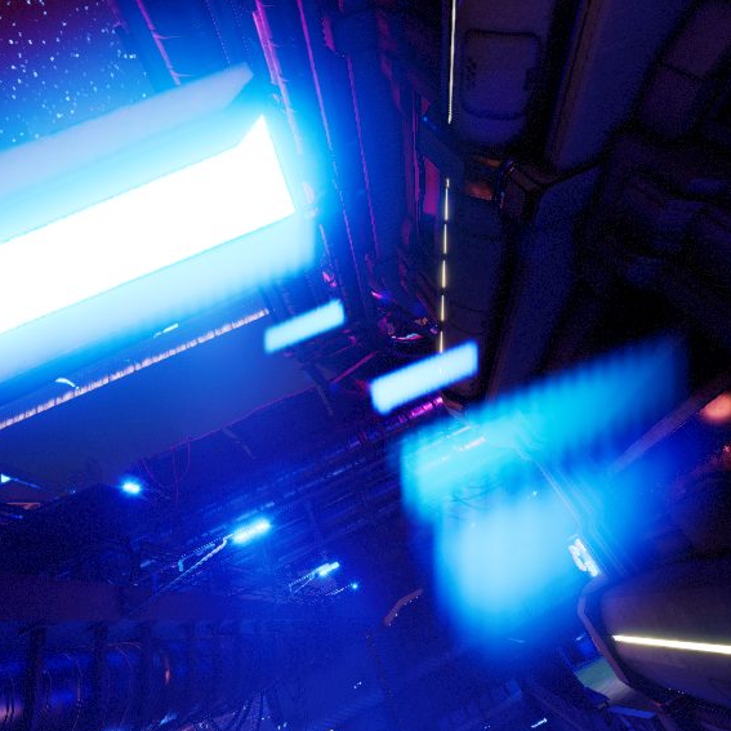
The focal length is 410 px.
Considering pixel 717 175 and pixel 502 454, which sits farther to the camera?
pixel 502 454

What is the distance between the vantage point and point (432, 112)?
13.7ft

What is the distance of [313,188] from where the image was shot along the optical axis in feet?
26.8

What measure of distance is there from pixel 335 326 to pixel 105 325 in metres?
10.4

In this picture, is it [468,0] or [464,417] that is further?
[464,417]

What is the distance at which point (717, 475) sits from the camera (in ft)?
14.7

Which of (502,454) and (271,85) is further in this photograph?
(502,454)

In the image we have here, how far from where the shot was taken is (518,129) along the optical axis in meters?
3.53

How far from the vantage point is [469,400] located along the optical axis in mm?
7994

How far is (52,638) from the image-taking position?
304 inches

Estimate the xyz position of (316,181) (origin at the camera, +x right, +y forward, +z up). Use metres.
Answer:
(-0.92, 7.50, 3.43)

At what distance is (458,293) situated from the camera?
567cm

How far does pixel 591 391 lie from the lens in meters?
6.04

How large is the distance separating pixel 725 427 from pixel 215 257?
5.22m

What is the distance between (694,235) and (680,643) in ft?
13.3

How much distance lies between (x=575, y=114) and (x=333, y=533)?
752 inches

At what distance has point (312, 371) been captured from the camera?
39.8 feet

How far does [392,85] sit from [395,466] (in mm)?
17306

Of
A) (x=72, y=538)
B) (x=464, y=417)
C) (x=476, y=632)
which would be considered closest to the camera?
(x=464, y=417)

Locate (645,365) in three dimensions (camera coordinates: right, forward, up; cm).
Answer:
(315, 473, 1)

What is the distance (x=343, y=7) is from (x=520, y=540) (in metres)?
29.8

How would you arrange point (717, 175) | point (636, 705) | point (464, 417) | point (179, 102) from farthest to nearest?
point (636, 705)
point (464, 417)
point (717, 175)
point (179, 102)

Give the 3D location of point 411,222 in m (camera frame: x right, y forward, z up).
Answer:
(1.04, 9.19, 3.24)
